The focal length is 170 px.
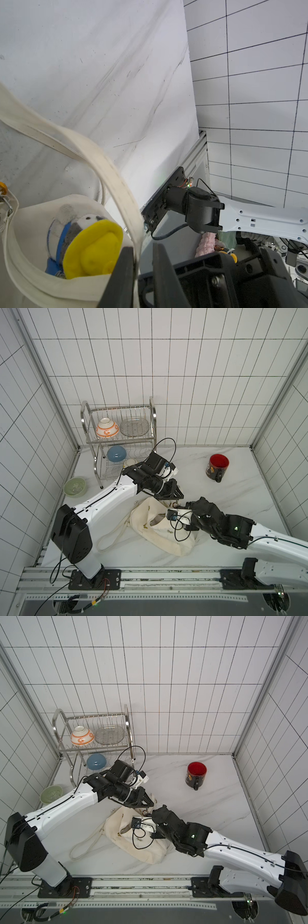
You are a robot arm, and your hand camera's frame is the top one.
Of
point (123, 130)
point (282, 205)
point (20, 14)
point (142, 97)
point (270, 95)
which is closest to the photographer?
point (20, 14)

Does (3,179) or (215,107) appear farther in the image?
(215,107)

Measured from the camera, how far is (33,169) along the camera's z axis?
0.722 feet

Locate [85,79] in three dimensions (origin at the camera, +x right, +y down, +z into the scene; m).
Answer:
(-0.109, -0.111, 0.268)

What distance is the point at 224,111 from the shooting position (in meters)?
0.59

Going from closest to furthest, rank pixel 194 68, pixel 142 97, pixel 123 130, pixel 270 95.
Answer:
1. pixel 123 130
2. pixel 142 97
3. pixel 270 95
4. pixel 194 68

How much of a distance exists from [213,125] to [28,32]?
56.4 centimetres

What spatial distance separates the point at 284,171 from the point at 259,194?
12.1 centimetres

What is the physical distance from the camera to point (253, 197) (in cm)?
68.3

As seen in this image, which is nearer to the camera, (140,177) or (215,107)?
(140,177)

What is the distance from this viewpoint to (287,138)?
0.53 metres

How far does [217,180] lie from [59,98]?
655 mm

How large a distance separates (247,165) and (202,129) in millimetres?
188

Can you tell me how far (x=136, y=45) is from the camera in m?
0.35

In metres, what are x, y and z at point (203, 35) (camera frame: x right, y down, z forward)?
(0.140, -0.322, 0.518)

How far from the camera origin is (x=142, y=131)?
0.39m

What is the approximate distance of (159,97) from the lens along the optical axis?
1.404 ft

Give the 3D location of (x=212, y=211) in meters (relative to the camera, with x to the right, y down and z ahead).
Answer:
(0.124, 0.116, 0.386)

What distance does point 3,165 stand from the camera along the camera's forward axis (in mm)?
192

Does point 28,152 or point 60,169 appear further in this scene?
point 60,169

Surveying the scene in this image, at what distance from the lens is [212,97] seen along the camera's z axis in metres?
0.59

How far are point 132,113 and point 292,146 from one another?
474 millimetres

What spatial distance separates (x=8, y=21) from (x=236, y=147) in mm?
641
